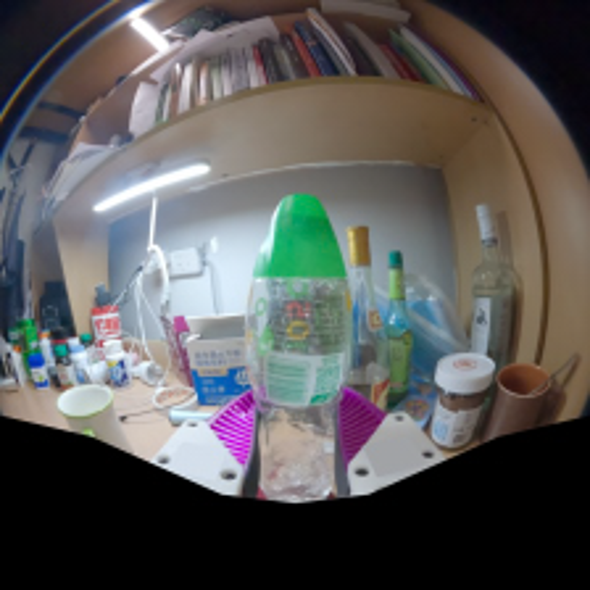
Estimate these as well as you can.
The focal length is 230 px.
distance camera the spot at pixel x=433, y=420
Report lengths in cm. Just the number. 21.5
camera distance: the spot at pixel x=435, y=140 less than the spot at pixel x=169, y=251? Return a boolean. True
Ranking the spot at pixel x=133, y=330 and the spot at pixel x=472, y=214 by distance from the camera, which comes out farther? spot at pixel x=133, y=330
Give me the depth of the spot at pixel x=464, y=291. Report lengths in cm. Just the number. 39.6
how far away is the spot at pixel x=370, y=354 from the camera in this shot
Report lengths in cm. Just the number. 26.4
